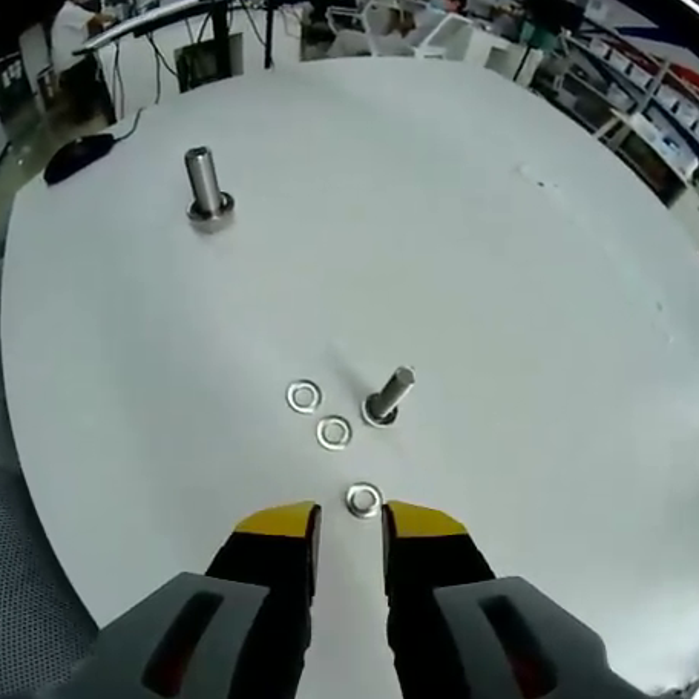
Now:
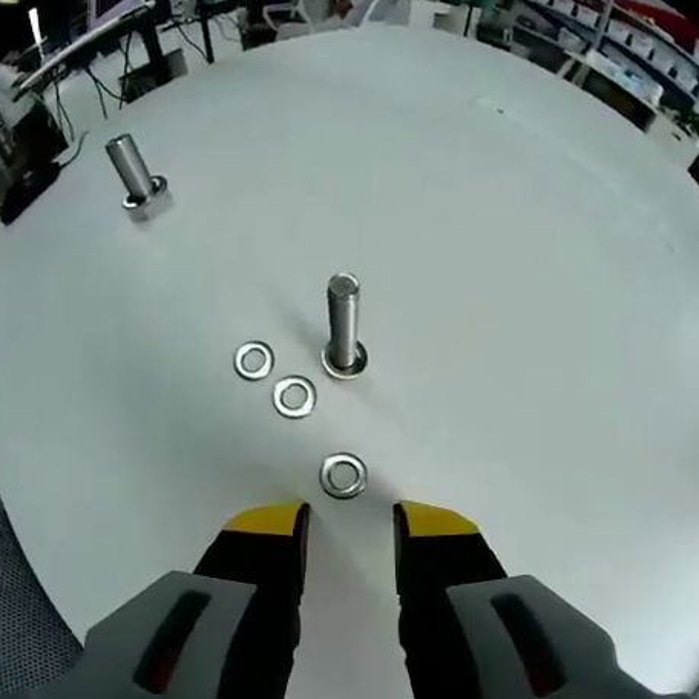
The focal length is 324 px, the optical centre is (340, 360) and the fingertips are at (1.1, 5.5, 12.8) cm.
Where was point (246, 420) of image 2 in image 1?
[287, 445]
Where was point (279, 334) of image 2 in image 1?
[328, 379]
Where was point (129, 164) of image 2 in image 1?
[204, 180]
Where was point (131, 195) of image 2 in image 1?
[196, 205]
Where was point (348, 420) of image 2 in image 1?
[375, 459]
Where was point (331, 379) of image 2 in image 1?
[367, 425]
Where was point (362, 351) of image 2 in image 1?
[394, 408]
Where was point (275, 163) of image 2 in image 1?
[337, 206]
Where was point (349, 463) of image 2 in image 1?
[370, 492]
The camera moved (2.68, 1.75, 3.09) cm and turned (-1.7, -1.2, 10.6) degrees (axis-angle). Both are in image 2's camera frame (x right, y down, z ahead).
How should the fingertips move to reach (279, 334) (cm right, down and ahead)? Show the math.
Same point in image 1: (328, 379)
Lens distortion: small
Corrected for the turn = (328, 379) rotated by (1.7, 1.2, -10.6) degrees = (338, 371)
Parallax in x = 338 − 279 = 59 px
Pixels from centre = 338 − 340 = -2 px
Depth = (focal length × move right − pixels from centre × move ahead) / parallax = (324 × 2.68 − (-2) × 3.09) / 59 = (868.32 − (-6.18)) / 59 = 874.5 / 59 = 14.8 cm
Right of the camera = (x − centre x) × depth / focal length = (279 − 340) × 14.8 / 324 = -2.8 cm
Down from the camera = (y − centre y) × depth / focal length = (334 − 360) × 14.8 / 324 = -1.2 cm
From the fingertips = (right, down, depth) − fingertips = (-2.8, -1.2, 14.8) − (1.1, 5.5, 12.8) = (-3.9, -6.7, 2.0) cm
Would the fingertips close on that exact spot? no
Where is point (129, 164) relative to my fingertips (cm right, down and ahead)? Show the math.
Same point in image 1: (204, 180)
Lens distortion: too large to triangulate
Depth by eye ≈ 14.8 cm
Right of the camera ≈ -13.8 cm
Down from the camera ≈ -12.8 cm
From the fingertips = (right, down, depth) − fingertips = (-13.8, -12.8, 14.8) − (1.1, 5.5, 12.8) = (-14.9, -18.3, 2.0) cm
Would the fingertips close on that exact spot? no
